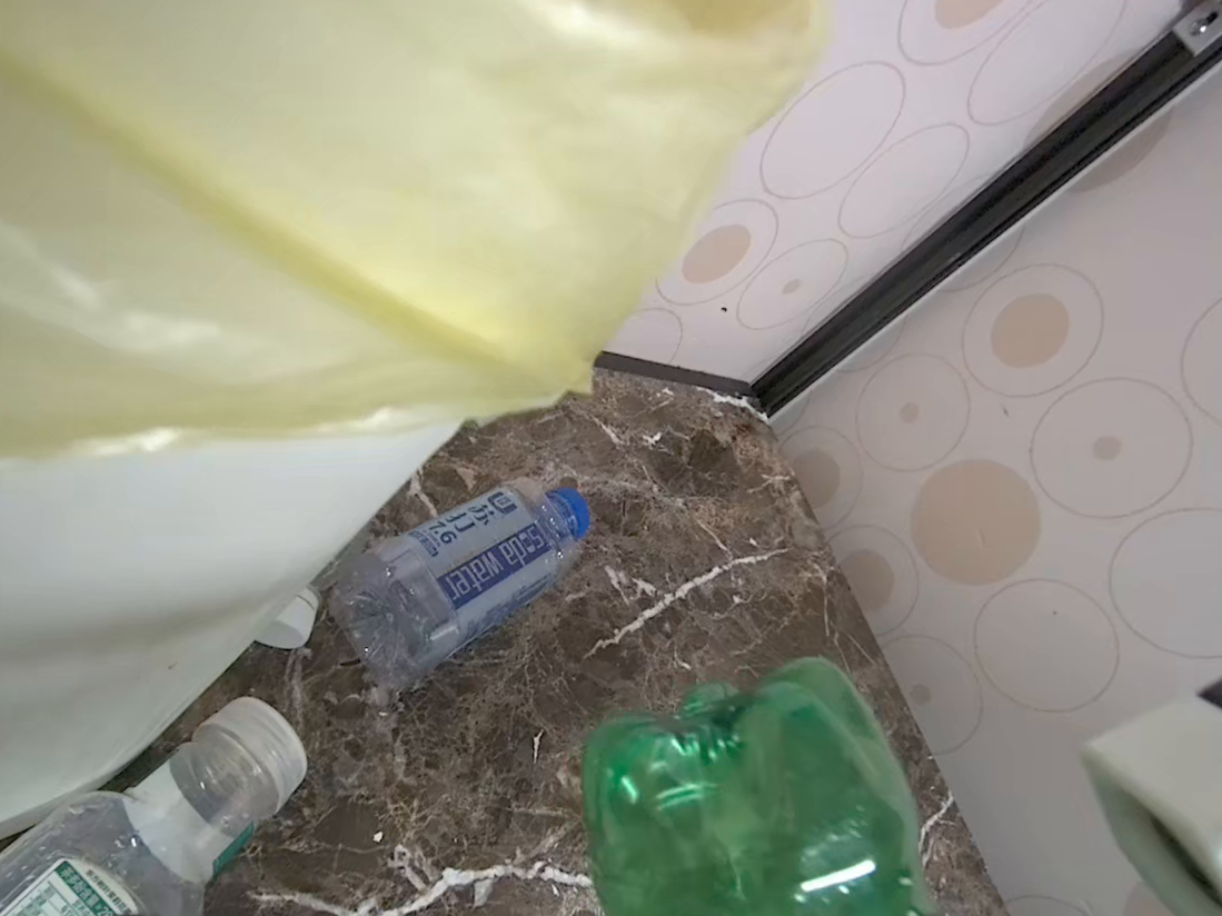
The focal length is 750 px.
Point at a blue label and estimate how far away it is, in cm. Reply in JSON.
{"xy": [462, 571], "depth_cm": 34.5}
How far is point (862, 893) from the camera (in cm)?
14.2
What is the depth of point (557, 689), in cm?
42.2
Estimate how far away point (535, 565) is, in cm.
37.7
